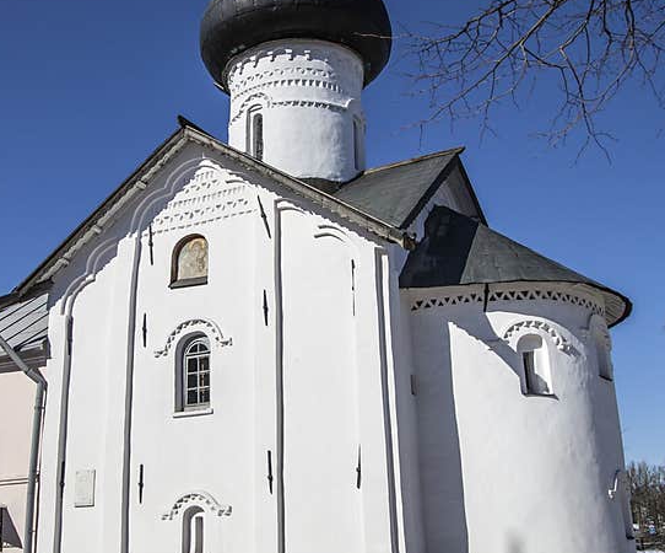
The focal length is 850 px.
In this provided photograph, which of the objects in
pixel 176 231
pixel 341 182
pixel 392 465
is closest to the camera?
pixel 392 465

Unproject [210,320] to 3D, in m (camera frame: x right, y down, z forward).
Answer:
(-1.80, 0.64, 12.36)

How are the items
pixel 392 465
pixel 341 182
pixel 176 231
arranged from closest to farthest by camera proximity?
pixel 392 465
pixel 176 231
pixel 341 182

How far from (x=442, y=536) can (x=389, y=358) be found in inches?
98.8

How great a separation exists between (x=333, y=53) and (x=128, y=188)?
5.06 metres

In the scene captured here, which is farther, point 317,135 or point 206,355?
point 317,135

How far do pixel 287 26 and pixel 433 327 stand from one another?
21.8 ft

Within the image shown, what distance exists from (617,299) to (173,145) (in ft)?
24.1

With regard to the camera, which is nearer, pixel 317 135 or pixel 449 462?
pixel 449 462

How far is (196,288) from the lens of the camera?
12.6m

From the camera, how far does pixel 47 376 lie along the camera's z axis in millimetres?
13054

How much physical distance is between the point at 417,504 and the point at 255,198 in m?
5.00

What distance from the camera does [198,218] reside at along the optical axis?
13.0 m

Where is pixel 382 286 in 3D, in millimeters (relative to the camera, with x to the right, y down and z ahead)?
(672, 141, 11600)

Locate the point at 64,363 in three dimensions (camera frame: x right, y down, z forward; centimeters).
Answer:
(-417, 134, 1296)

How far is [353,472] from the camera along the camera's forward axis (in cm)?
1096

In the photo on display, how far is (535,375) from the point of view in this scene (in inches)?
475

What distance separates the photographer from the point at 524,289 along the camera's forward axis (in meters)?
12.2

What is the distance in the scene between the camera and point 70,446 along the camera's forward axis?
1250cm

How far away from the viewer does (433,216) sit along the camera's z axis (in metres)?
14.0

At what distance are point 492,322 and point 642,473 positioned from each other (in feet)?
170

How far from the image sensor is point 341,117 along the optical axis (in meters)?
15.9

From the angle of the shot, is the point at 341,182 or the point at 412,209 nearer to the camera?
the point at 412,209
